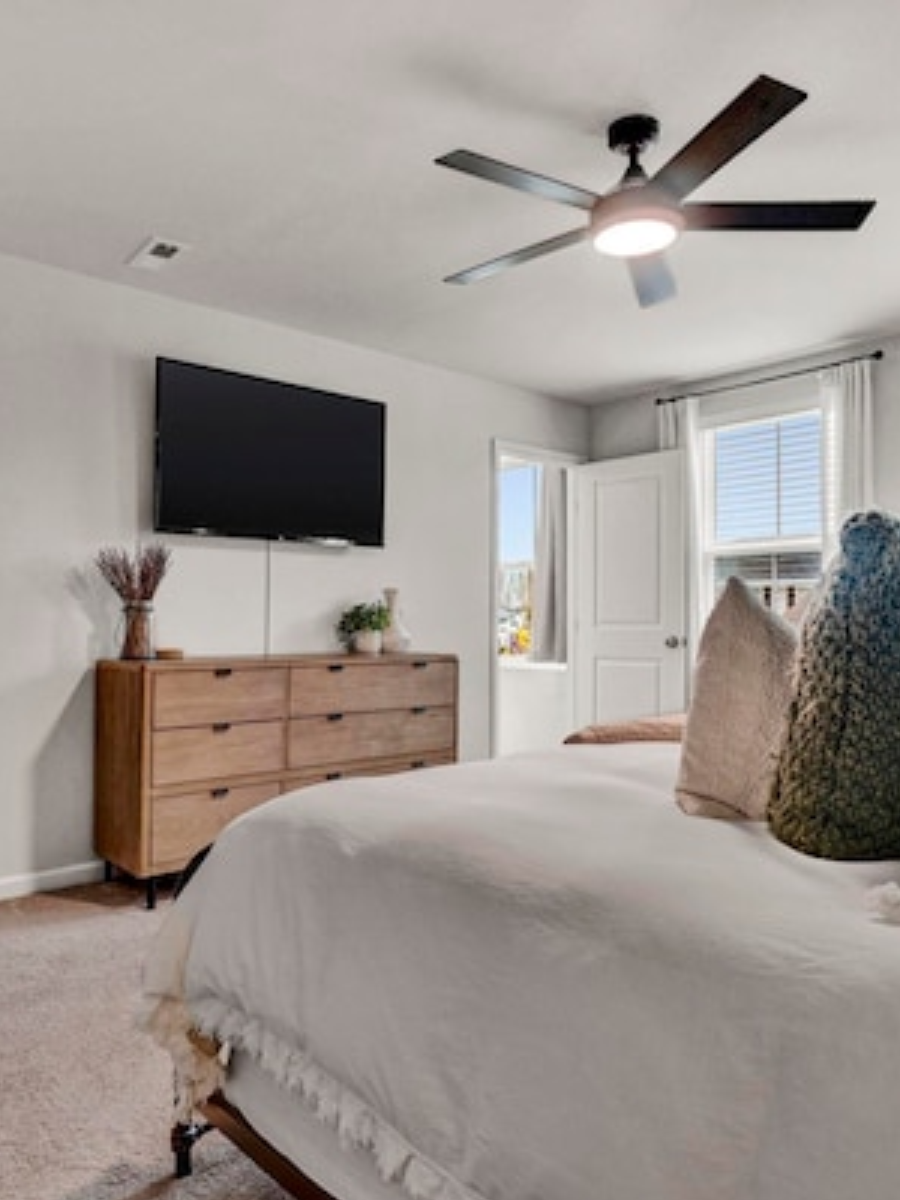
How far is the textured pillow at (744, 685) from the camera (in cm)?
140.4
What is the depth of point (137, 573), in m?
3.713
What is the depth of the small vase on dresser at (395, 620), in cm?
454.7
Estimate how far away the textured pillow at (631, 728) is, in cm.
239.3
